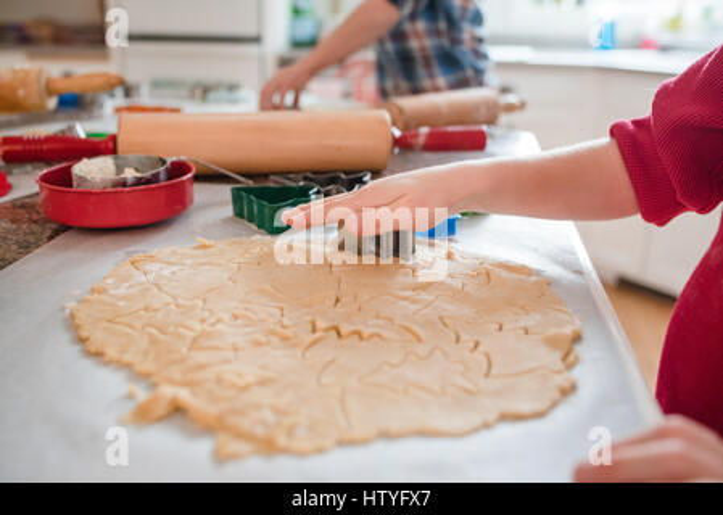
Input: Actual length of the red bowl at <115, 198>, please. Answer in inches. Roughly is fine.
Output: About 5 inches.
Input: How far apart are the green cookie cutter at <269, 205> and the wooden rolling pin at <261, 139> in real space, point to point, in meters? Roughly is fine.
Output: 0.15 meters or so.
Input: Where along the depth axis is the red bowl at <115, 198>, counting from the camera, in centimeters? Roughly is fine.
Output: 76 centimeters.
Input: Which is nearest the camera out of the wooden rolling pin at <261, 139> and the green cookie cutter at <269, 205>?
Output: That's the green cookie cutter.
